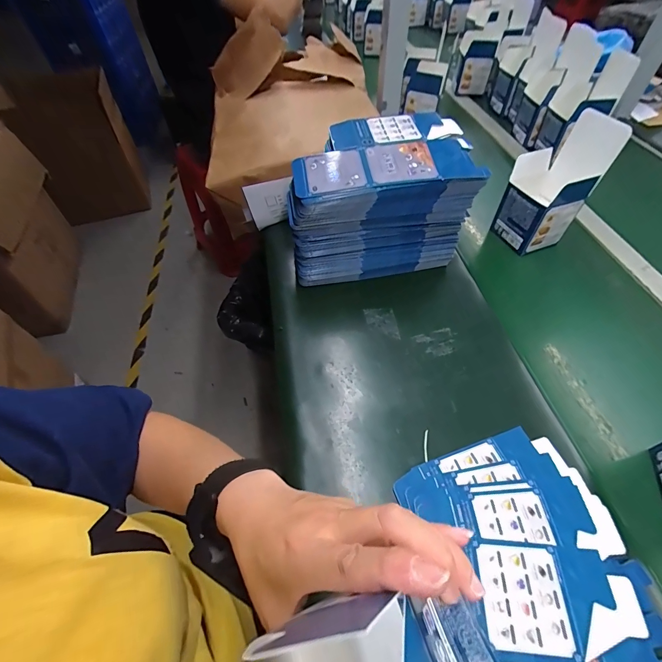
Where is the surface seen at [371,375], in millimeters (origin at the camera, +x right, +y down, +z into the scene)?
(52, 57, 443)

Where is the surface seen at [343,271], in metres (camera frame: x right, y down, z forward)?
(0.019, -0.089, 0.518)

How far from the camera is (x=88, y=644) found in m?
0.175

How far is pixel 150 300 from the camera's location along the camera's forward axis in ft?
4.888

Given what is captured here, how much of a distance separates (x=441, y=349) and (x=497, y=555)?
0.232 meters

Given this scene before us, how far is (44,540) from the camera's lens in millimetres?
184

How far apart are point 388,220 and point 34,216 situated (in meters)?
1.563

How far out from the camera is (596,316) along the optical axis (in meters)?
0.582

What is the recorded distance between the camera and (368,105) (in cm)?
69.2

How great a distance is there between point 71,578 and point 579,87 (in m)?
0.987

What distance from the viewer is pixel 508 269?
2.057 feet

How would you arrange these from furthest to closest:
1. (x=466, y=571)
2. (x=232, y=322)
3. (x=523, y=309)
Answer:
(x=232, y=322)
(x=523, y=309)
(x=466, y=571)

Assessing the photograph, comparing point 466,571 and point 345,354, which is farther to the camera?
point 345,354

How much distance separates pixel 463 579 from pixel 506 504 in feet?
0.693

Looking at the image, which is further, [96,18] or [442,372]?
[96,18]

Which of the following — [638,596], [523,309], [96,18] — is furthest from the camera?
[96,18]

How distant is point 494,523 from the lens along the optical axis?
33.1cm

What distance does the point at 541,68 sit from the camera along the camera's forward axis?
0.752m

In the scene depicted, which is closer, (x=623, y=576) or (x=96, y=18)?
(x=623, y=576)

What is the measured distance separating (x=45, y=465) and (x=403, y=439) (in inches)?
12.61

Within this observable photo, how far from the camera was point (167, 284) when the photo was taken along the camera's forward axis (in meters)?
1.537

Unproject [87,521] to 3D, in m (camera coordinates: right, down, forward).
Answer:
(-0.146, 0.115, 0.207)

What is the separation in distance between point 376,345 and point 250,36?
26.46 inches
